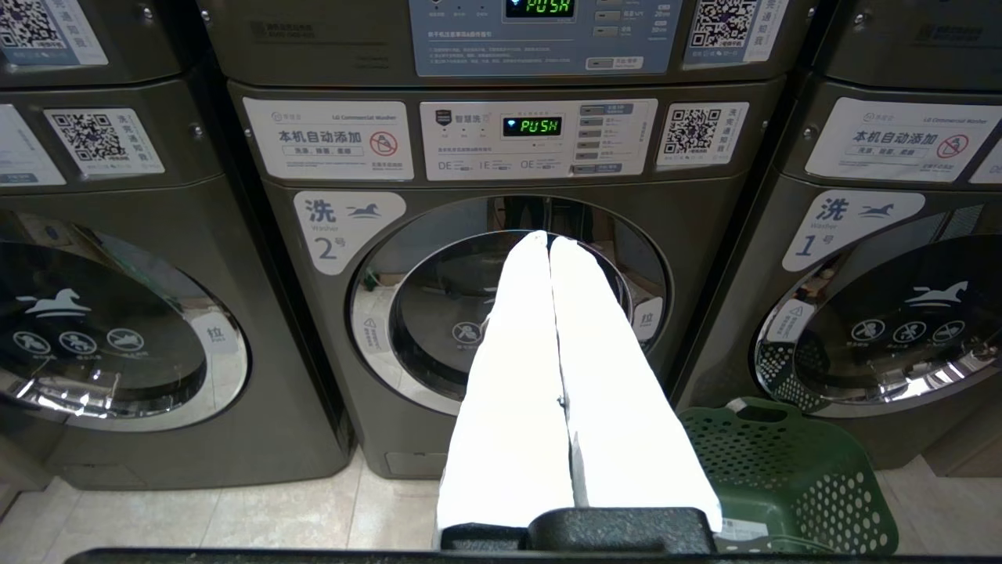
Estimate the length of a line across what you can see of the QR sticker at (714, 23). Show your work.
Physical span ≈ 6.5 cm
Edges: (693, 23), (751, 23)
Apparent span = 751 - 693 = 58 px
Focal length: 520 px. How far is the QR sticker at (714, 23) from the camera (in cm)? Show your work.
Depth = focal length · physical span / apparent span = 520 · 6.5 / 58 = 58.3 cm
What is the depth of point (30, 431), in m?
1.04
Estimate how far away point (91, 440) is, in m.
1.06
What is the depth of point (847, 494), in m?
1.02
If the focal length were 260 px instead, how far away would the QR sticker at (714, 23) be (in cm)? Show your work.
Depth = focal length · physical span / apparent span = 260 · 6.5 / 58 = 29.1 cm
